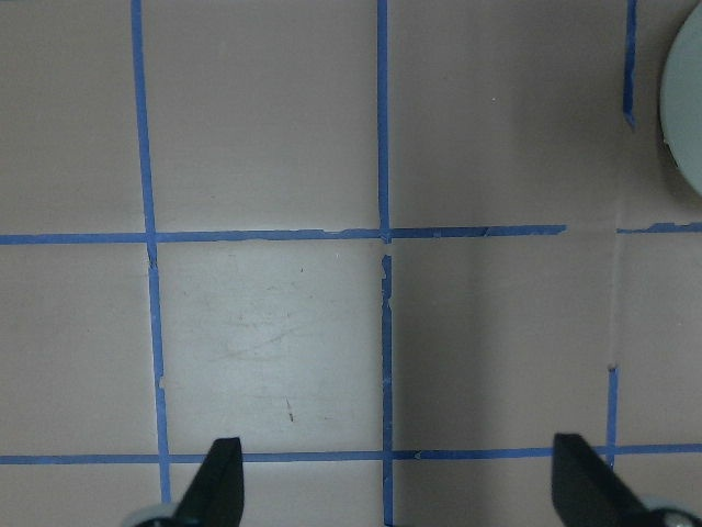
At what distance from the camera does pixel (174, 112) appear? Use millimetres. Around 500 millimeters
What's the depth of pixel (248, 29) in this frame? Use millimetres. Around 491 millimeters
How far does pixel (248, 29) sit from pixel (545, 370)? Use millimetres. Around 456 millimeters
how far between pixel (645, 257) and pixel (195, 221)
Use millimetres. Around 459 millimeters
pixel (629, 318) further than 380 millimeters from cam Yes
Along the viewing direction, how far away is pixel (576, 331)? Use millimetres. Around 528 millimeters
From this vantage point, how far off is pixel (545, 370)? Use millimetres. Around 533 millimeters
